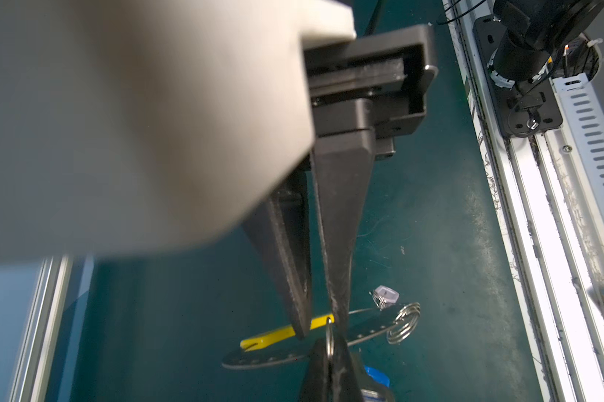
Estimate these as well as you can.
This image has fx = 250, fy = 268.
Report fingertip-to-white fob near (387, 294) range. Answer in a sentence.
Distance is 26.2 cm.
